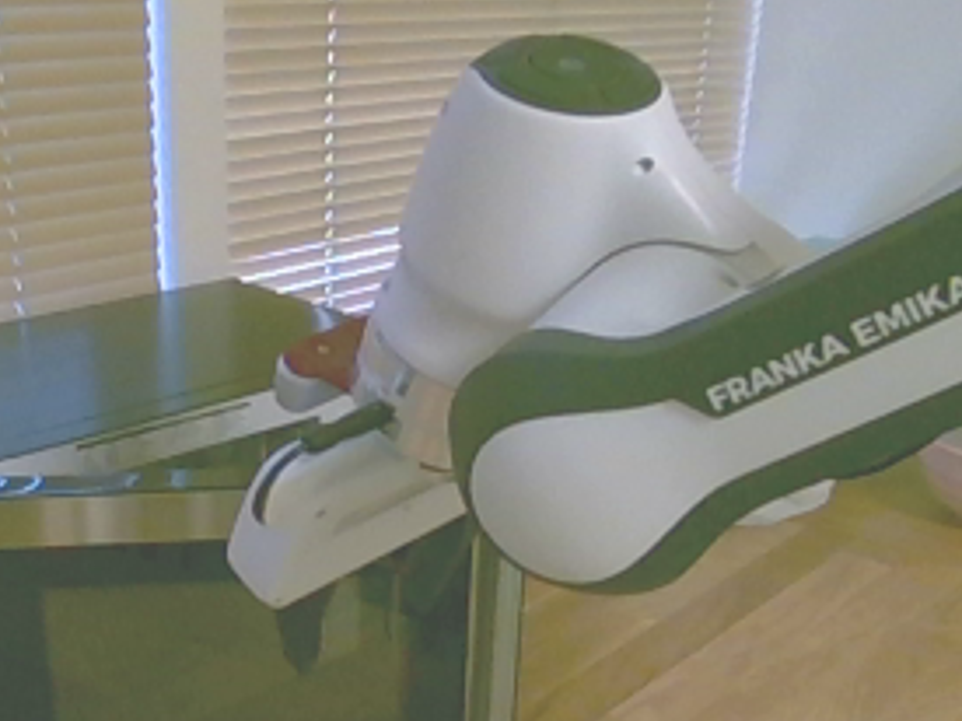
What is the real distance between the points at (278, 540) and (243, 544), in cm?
2.6
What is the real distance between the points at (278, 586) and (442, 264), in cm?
16.8
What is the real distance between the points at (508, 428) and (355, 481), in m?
0.148
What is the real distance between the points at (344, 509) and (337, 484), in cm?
2.6
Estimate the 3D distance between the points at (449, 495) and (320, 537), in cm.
8.7
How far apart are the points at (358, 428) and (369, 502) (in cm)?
4.5
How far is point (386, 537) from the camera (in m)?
0.663
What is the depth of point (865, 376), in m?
0.399
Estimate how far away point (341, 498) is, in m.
0.603
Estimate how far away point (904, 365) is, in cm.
39.2
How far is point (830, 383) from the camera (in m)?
0.404
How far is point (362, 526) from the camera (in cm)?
63.8
